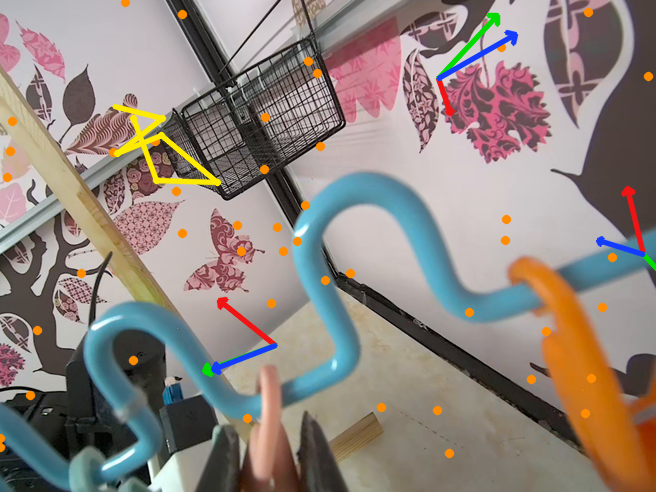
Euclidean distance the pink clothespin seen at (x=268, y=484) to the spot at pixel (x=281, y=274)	72.8 cm.
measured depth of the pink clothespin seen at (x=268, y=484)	6.9 cm.
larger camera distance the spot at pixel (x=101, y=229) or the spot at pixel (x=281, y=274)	The spot at pixel (x=281, y=274).
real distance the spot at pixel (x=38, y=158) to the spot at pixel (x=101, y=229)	7.6 cm.
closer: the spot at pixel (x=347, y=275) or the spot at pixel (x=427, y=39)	The spot at pixel (x=427, y=39).
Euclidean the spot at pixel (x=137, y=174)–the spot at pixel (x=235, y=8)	32.1 cm.
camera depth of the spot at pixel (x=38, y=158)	26.1 cm.
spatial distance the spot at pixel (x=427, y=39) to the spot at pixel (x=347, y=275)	52.9 cm.
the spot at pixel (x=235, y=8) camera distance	49.2 cm.
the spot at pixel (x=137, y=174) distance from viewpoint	60.3 cm.
